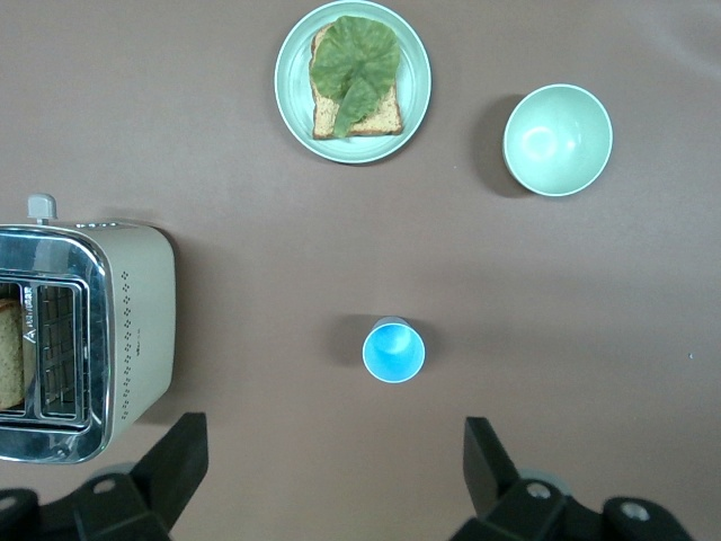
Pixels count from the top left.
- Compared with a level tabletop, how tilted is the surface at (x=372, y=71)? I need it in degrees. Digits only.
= 6
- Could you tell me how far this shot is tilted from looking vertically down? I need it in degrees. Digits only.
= 7
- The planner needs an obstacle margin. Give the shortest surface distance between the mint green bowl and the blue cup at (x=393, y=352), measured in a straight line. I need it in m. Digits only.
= 0.237
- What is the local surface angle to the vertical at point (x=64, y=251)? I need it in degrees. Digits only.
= 88
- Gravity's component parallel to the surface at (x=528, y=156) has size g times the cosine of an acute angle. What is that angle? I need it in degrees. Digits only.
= 85
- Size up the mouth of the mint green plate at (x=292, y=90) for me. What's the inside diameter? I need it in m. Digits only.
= 0.190
